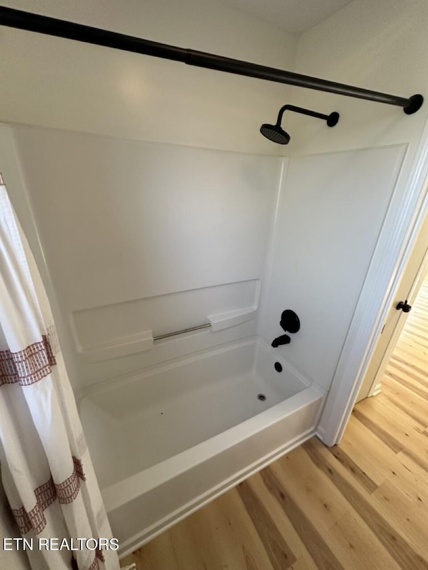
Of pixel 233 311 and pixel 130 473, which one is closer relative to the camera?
pixel 130 473

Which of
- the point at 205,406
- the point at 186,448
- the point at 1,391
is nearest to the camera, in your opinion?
the point at 1,391

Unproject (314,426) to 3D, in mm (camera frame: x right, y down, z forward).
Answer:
(705, 994, 1604)

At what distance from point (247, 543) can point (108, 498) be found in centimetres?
72

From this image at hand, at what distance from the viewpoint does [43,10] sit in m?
0.86

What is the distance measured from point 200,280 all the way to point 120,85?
1.08 metres

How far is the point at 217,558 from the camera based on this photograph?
105 centimetres

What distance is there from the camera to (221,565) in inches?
40.8

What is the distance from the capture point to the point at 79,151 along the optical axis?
3.43 feet

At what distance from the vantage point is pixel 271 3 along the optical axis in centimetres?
107

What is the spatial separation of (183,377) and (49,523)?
1118 millimetres

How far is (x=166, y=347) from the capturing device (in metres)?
1.66

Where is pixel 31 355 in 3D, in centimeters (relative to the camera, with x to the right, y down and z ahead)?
(-45, 17, 56)

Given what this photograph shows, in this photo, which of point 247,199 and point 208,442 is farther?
point 247,199

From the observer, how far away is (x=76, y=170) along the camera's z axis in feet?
3.51

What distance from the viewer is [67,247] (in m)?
1.17

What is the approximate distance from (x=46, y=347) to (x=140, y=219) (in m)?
0.85

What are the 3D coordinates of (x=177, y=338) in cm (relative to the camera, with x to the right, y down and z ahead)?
(-27, 39, 168)

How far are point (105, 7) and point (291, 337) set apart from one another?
197 centimetres

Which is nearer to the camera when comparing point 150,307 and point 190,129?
point 190,129

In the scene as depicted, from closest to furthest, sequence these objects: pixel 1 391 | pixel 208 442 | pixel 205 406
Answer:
pixel 1 391 < pixel 208 442 < pixel 205 406

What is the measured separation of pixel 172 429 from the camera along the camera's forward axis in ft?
5.27

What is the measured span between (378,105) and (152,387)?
207cm
